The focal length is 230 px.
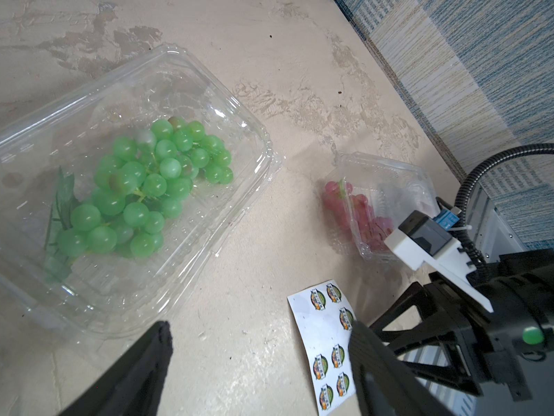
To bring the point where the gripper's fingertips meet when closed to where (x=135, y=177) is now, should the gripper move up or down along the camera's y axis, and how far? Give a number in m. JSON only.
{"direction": "up", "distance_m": 0.070}

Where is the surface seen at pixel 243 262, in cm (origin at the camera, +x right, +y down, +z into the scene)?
(-3.7, 5.5, 25.2)

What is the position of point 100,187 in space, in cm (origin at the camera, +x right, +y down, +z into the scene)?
(-13.7, -1.5, 17.0)

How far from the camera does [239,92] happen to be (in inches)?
12.77

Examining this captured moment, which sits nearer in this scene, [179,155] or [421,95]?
[179,155]

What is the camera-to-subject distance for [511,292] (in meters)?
0.237

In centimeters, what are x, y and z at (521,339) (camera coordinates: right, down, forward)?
(20.4, 10.3, 21.4)

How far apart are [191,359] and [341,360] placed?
16.7 cm

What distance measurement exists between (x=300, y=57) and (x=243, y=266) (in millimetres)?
369

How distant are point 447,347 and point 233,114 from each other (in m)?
0.339

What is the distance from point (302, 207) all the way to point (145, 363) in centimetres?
25.6

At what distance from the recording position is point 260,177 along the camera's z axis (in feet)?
0.969

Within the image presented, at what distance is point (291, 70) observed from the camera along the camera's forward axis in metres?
0.398

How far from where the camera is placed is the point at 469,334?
22.1cm

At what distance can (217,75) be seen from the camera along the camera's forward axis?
315mm

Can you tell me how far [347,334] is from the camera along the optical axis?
0.287 meters

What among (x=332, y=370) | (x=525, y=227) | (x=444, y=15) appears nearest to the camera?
(x=332, y=370)

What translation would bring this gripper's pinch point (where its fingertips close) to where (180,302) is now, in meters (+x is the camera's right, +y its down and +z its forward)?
(-0.083, 0.033, 0.114)

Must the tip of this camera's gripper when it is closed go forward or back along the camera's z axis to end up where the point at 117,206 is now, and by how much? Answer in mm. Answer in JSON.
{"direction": "forward", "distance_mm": 68}

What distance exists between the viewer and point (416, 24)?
0.549m

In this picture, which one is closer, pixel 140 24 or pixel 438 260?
pixel 438 260

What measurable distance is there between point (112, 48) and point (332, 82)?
1.172 feet

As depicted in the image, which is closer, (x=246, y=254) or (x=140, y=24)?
(x=246, y=254)

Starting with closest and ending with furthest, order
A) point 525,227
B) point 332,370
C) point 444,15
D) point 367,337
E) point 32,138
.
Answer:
point 367,337 → point 32,138 → point 332,370 → point 444,15 → point 525,227

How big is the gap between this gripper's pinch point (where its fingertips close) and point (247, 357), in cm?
15.8

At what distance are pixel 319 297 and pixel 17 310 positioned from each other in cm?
27.1

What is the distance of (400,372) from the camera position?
7.1 cm
